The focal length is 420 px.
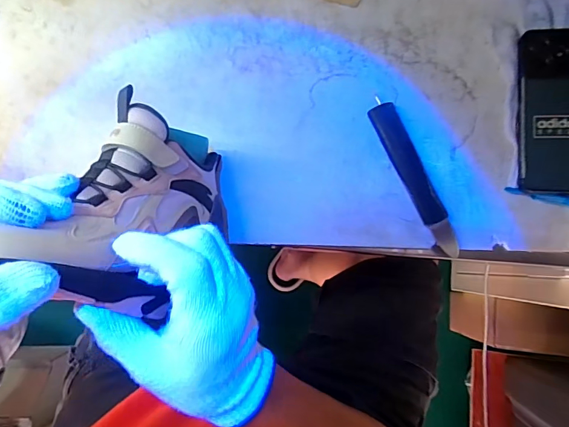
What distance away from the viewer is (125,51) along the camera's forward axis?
18.53 inches

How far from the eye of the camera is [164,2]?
0.472 m

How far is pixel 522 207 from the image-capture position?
0.423 metres

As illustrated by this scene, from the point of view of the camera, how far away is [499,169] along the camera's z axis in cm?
42.7

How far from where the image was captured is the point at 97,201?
29.7 centimetres

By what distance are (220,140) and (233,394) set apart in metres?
0.260

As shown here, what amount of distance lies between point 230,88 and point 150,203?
18.8 cm

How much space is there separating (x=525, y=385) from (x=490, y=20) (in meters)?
0.742

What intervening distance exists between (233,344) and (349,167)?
0.241 meters

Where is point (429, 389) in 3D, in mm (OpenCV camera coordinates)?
(197, 240, 575)

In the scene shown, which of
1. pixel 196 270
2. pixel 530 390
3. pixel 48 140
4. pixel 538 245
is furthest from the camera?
pixel 530 390

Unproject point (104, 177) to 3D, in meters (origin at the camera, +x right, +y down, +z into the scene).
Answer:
(-0.137, -0.027, 0.316)

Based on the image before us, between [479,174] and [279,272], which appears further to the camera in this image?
[279,272]

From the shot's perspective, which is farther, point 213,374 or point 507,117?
point 507,117

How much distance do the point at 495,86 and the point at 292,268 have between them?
2.271ft

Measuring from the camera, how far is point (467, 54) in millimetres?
444

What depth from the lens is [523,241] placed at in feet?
1.373

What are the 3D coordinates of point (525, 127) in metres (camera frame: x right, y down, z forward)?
(0.236, -0.084, 0.416)

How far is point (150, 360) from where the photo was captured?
27.3 centimetres

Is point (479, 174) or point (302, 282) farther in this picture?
point (302, 282)

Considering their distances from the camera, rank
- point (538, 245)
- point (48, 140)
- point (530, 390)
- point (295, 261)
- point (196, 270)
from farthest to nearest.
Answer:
point (295, 261) > point (530, 390) > point (48, 140) > point (538, 245) > point (196, 270)

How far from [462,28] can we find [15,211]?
1.463 feet

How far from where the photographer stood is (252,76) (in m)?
0.456
